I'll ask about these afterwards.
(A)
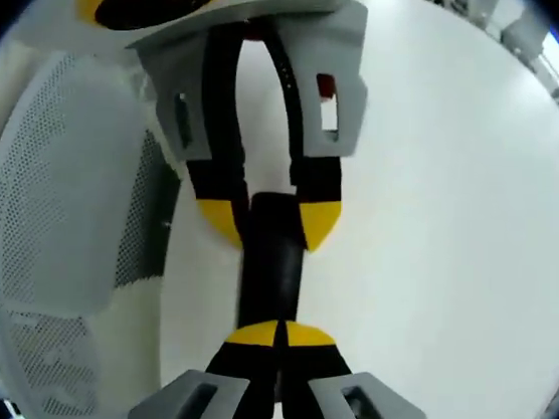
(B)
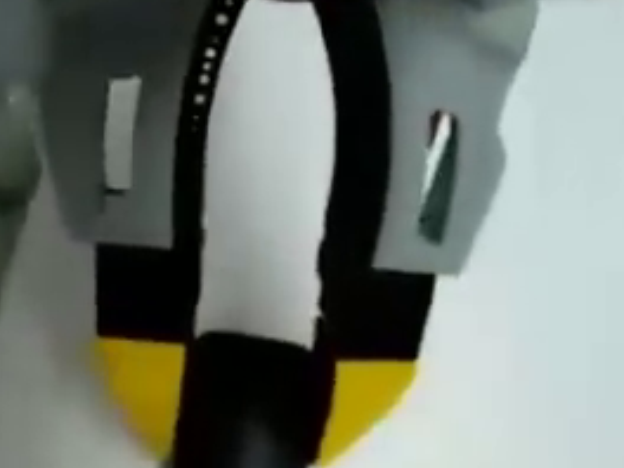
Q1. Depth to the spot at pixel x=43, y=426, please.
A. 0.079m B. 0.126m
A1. B. 0.126m

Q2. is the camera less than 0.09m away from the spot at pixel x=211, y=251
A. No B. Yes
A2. A. No

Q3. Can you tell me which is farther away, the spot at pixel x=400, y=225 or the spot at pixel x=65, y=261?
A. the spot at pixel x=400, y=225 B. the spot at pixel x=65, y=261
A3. B. the spot at pixel x=65, y=261

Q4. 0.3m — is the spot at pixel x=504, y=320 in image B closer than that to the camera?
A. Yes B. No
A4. A. Yes

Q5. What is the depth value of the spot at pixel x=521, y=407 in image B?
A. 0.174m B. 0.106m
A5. A. 0.174m

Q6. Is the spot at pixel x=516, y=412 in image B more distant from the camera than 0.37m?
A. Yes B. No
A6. B. No

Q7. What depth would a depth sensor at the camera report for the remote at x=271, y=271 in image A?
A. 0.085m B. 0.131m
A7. B. 0.131m

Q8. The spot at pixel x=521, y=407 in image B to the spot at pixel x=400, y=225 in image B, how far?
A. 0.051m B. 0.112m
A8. B. 0.112m

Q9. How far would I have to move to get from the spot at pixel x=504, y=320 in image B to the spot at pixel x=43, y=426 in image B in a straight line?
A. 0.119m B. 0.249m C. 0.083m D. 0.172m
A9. D. 0.172m

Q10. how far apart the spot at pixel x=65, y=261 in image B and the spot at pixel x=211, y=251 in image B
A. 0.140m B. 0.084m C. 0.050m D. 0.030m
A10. C. 0.050m

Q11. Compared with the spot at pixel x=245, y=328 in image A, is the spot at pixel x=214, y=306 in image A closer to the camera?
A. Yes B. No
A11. B. No

